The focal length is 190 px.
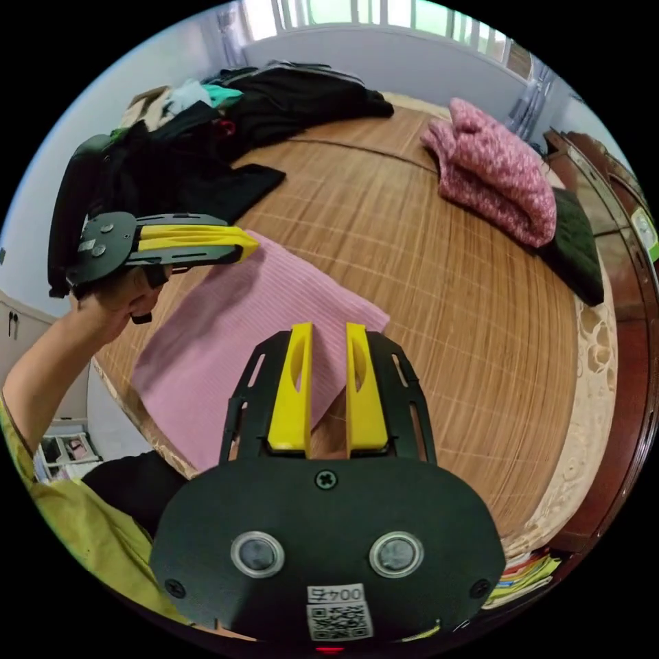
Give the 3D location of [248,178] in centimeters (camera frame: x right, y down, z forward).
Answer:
(-22.5, -43.8, 40.9)

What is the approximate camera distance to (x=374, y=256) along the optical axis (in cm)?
35.5

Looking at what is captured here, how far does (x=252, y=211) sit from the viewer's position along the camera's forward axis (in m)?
0.407

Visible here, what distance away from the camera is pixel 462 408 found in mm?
282

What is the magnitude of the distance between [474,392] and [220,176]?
2.750ft

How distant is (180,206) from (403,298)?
2.233 feet

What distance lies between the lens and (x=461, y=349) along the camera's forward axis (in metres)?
0.306

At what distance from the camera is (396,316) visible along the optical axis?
32.7 cm

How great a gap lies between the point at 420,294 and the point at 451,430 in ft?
0.840

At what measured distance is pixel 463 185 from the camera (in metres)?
0.321

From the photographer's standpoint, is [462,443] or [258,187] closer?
[462,443]

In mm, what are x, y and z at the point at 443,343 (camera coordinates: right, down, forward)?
(209, 17, 311)

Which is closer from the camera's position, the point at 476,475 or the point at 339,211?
the point at 476,475

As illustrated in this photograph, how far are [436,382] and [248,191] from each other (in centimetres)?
62.0

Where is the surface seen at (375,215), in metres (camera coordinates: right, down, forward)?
(0.108, -0.266, 0.377)

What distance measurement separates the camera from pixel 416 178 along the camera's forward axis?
1.318 ft

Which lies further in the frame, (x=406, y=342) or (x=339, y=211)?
(x=339, y=211)

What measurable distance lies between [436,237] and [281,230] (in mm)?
346

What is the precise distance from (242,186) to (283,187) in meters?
0.117

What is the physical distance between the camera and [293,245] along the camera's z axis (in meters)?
0.372

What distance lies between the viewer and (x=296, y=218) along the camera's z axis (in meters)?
0.389
